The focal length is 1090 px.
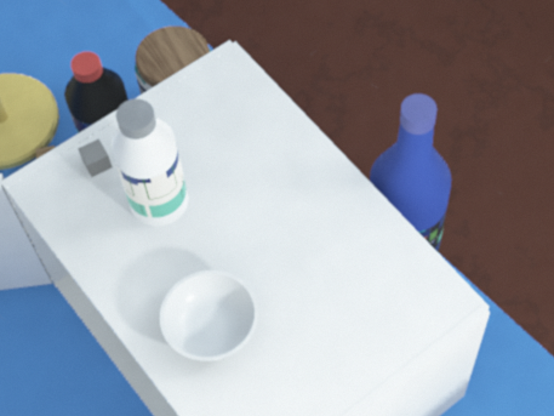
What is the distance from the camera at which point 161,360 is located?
910mm

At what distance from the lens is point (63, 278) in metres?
1.17

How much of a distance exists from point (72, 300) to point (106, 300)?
9.16 inches

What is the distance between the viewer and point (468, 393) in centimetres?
109.9

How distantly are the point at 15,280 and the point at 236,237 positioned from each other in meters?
0.32

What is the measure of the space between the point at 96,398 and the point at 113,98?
0.31 metres

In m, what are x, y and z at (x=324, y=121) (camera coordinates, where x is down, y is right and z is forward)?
(-0.187, 0.103, 2.367)

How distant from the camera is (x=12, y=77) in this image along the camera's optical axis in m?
1.30

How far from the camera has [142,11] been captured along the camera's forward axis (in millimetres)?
1360

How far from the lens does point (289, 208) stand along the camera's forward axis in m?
0.97

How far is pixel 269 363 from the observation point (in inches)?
35.60

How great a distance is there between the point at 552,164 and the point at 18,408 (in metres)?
1.48

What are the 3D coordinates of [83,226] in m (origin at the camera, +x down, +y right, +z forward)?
(0.016, -0.171, 0.976)

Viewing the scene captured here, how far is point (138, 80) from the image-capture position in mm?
1174

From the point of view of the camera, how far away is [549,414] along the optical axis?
1084 millimetres

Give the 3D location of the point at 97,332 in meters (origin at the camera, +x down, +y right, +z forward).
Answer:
(0.129, -0.185, 1.141)
